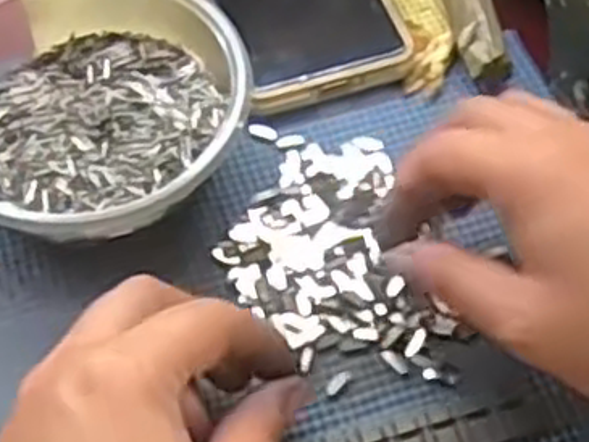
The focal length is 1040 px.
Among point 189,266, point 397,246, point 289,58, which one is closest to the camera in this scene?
point 397,246

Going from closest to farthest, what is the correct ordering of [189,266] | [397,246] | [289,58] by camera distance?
1. [397,246]
2. [189,266]
3. [289,58]

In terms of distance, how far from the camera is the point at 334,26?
0.426m

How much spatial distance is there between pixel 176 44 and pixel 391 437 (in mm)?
171

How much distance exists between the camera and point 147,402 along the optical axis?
0.268 m

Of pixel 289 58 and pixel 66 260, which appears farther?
pixel 289 58

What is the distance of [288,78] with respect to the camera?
1.352 feet

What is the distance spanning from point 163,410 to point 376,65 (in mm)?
196

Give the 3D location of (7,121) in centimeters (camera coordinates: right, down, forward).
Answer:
(-10.7, -3.7, 38.7)

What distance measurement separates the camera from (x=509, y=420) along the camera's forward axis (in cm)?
33.1

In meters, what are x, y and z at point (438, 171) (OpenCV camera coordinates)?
(0.043, -0.015, 0.313)

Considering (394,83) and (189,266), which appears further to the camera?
(394,83)

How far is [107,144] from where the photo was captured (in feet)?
1.231

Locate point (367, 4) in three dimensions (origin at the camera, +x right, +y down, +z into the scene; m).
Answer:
(0.030, -0.091, 0.431)

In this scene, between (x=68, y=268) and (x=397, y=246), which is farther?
(x=68, y=268)

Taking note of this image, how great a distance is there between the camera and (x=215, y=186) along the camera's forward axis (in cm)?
39.3

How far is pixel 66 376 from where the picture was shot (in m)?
0.268

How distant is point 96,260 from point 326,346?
9.0 cm

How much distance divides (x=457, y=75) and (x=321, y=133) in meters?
0.062

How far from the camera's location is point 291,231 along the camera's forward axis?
37.7 cm

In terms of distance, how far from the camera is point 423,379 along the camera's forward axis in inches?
13.82

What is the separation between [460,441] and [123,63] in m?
0.190

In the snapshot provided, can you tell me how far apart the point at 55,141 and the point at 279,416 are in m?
0.138
